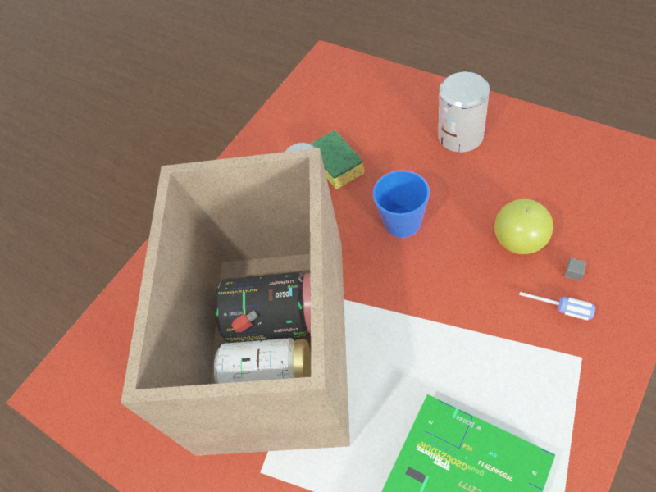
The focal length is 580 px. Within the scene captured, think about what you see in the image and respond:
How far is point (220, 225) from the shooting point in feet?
2.673

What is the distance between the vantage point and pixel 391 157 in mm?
968

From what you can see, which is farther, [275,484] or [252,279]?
[252,279]

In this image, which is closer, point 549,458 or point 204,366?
point 549,458

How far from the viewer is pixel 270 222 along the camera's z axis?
31.99 inches

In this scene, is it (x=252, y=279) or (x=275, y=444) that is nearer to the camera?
(x=275, y=444)

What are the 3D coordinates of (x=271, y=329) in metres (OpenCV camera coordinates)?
(-0.074, 0.109, 0.758)

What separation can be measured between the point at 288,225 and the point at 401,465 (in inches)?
13.70

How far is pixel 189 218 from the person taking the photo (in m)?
0.774

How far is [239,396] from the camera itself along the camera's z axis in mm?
555

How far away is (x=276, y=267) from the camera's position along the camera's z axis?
2.886ft

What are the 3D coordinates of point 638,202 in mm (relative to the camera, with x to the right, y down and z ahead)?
(457, -63, 856)

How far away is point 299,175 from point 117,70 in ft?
7.421

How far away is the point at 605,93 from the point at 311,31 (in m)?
1.261

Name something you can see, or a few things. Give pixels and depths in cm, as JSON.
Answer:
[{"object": "cup", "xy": [401, 199], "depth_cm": 89.3}, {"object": "jar", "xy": [262, 361], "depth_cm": 72.5}, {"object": "plug", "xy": [243, 321], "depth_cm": 73.7}, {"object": "can", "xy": [462, 111], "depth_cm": 87.2}]

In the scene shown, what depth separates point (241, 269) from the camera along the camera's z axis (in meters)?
0.887

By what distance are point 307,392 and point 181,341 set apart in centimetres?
22.1

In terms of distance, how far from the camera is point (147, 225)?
214.9cm
